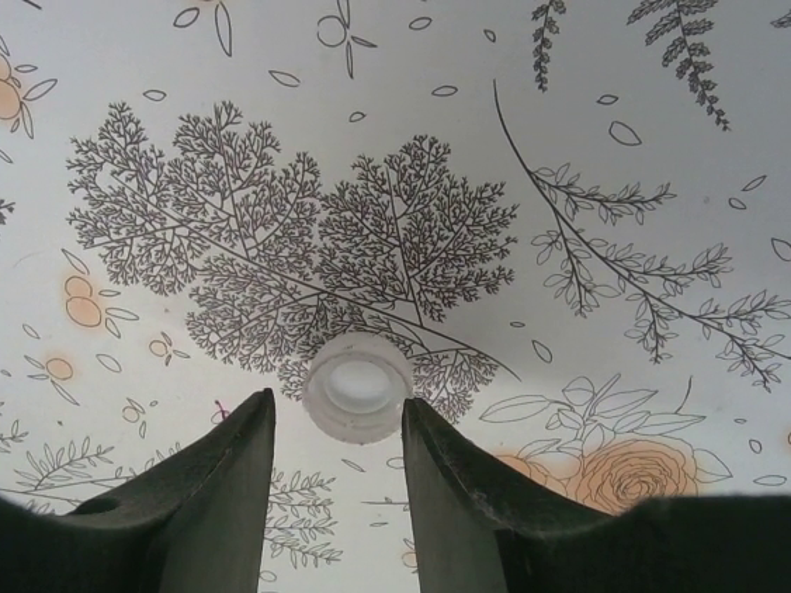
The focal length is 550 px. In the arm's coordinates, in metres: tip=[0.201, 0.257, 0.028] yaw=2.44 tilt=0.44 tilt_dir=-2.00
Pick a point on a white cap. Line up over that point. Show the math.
White cap: pixel (358, 389)
Where the gripper would land: (344, 379)
Error right in the image: about 0.004 m
Error up in the image: about -0.003 m
Image right, in the arm's axes = (cos(yaw), sin(yaw)) = (cos(2.44), sin(2.44)) = (-0.764, 0.645)
Image up, in the arm's axes = (-sin(yaw), cos(yaw)) = (-0.645, -0.764)
Move = error right * image right + error up * image up = 0.004 * (-0.764, 0.645) + (-0.003) * (-0.645, -0.764) = (-0.001, 0.005) m
New position = tip + move = (0.201, 0.257) + (-0.001, 0.005) = (0.200, 0.262) m
Length of the move = sqrt((-0.001)^2 + 0.005^2) = 0.005 m
Lined up to begin with (within 0.02 m)? 0.005 < 0.02, so yes
